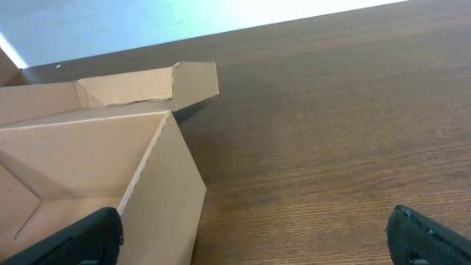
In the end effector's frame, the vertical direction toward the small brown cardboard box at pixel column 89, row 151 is down.
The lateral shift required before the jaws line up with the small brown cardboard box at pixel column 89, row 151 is 5.8 in left.
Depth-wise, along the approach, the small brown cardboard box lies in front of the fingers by 5.2 in.
